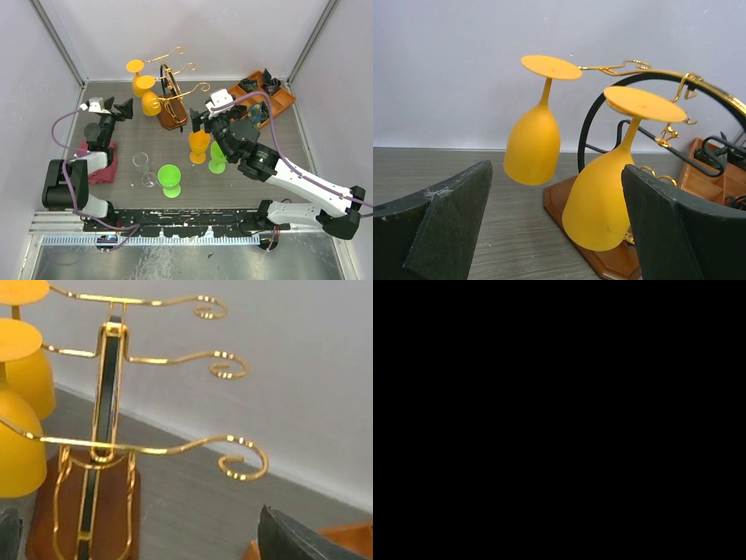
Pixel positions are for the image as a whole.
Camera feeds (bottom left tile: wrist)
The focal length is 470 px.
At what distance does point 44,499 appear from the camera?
1.972 feet

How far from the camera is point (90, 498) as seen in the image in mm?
577

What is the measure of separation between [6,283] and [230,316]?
292mm

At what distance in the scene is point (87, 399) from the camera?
0.791 meters

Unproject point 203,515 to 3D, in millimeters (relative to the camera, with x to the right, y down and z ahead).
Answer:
(22, 134, 654)

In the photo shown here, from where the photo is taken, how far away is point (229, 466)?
29.20 inches

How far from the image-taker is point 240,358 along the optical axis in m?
0.686

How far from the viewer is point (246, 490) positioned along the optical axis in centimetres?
70.8

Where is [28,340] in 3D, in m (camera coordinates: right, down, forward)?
(-0.142, -0.071, 0.420)

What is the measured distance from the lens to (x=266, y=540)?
142 millimetres

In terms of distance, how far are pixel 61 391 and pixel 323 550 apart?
734mm

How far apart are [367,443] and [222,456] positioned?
209mm

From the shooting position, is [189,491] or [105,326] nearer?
[105,326]

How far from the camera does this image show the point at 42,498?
60.3cm

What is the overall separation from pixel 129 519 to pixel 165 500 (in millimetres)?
88

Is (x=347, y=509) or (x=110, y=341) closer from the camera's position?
(x=110, y=341)

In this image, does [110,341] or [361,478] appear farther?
[361,478]
